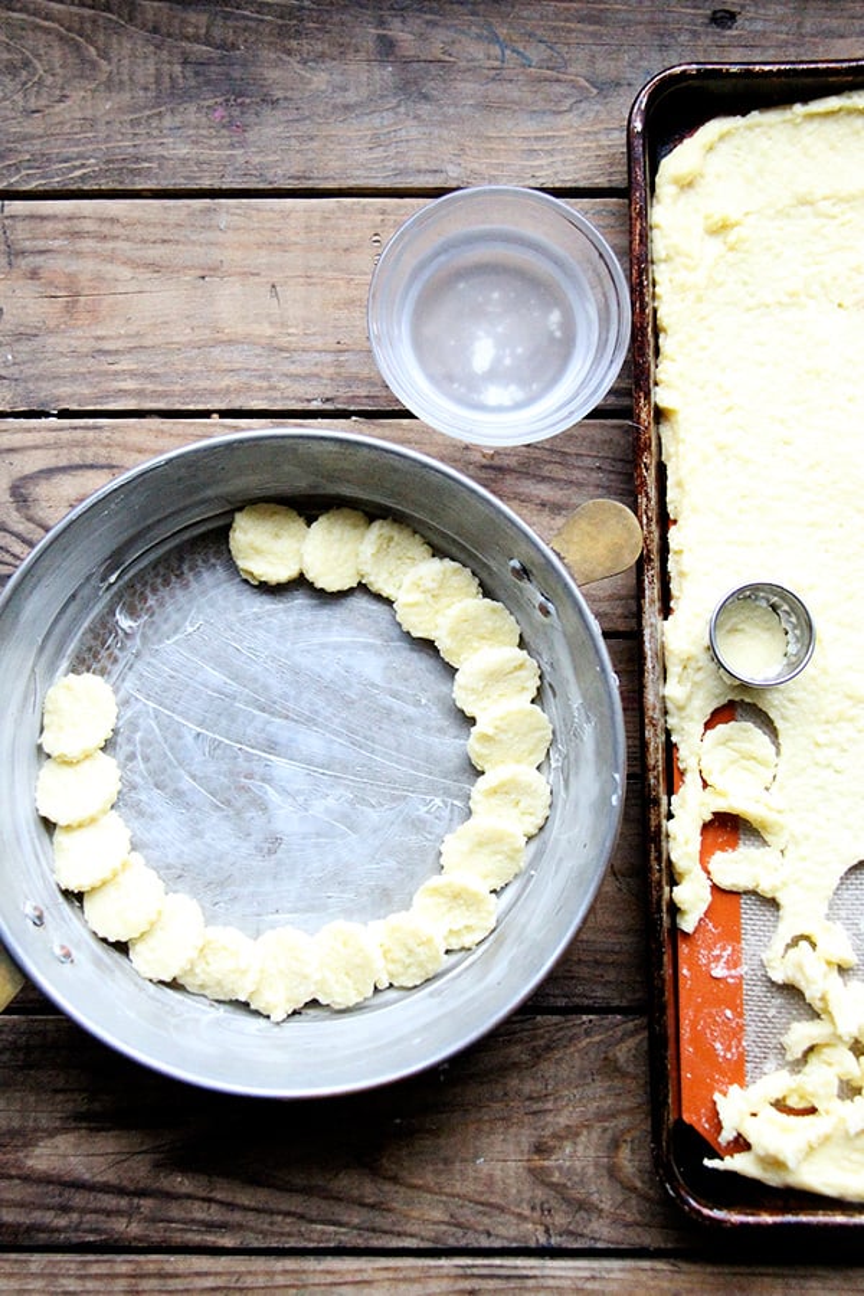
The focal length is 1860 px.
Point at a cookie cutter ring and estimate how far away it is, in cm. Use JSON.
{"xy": [786, 621], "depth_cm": 71.7}
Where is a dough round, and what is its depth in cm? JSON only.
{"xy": [77, 716], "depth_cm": 73.0}
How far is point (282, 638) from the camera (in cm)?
74.6
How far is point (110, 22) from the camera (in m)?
0.764
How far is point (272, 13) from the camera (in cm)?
76.3
